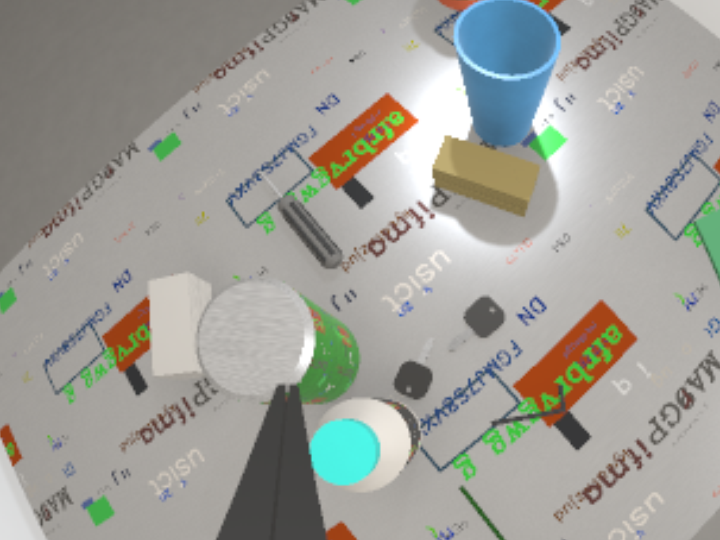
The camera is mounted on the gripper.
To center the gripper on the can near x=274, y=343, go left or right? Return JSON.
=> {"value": "left"}
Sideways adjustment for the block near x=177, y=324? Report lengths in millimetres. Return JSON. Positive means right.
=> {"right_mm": -93}
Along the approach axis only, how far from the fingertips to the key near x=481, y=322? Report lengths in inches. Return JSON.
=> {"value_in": 7.5}
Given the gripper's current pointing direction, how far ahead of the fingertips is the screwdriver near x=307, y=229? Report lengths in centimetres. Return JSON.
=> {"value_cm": 24.8}
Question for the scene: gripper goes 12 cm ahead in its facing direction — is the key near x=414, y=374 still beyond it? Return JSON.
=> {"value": true}
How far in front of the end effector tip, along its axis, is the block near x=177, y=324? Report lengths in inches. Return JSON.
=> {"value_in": 8.4}
